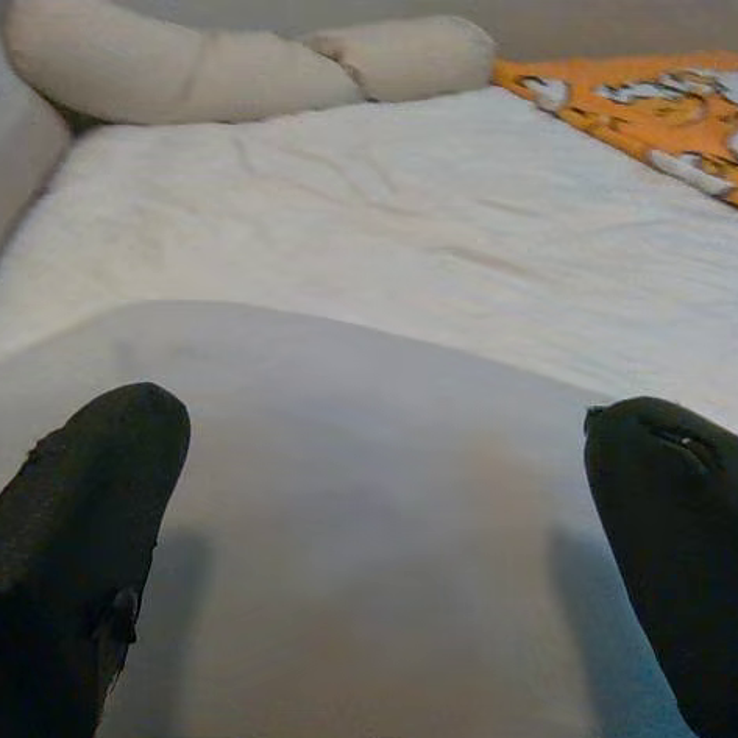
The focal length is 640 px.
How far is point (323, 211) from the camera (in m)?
0.655
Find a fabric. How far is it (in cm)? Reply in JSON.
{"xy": [415, 58], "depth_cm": 96.0}
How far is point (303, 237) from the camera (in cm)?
60.7
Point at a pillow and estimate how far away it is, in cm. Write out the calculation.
Location: (106, 61)
Edges: (7, 41), (336, 105)
Apparent span = √((336 - 7)² + (105 - 41)²) = 335 px
Physical span ≈ 44.6 cm
Depth = focal length × physical span / apparent span = 640 × 44.6 / 335 = 85.2 cm
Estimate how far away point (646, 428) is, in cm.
8.7
